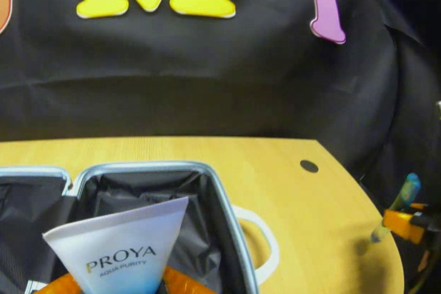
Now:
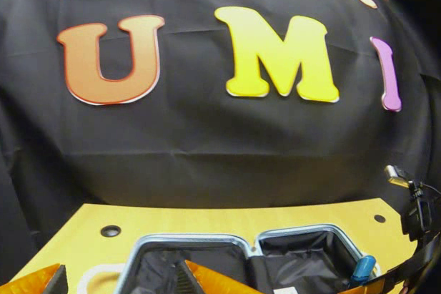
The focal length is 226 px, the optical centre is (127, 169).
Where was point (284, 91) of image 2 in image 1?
[150, 6]
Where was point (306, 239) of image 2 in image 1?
[168, 179]
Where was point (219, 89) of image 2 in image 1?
[70, 14]
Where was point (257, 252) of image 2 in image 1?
[73, 190]
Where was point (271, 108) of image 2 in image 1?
[133, 26]
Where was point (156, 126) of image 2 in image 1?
[10, 61]
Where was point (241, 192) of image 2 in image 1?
[110, 121]
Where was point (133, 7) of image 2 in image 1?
out of view
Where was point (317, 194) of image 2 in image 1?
[217, 125]
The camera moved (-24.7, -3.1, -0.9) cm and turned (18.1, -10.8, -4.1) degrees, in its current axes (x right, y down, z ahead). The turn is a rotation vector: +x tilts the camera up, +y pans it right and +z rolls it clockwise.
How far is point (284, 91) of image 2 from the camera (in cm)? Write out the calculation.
Same point in image 1: (150, 6)
Lens distortion: too large to triangulate
Depth ≈ 44.3 cm
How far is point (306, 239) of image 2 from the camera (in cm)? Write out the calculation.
Same point in image 1: (168, 179)
Lens distortion: too large to triangulate
Depth ≈ 34.3 cm
